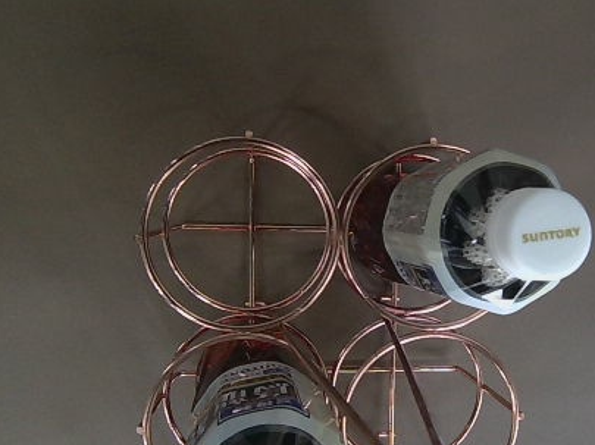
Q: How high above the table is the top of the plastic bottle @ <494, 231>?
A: 21.4 centimetres
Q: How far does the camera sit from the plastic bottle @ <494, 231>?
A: 22.2 centimetres
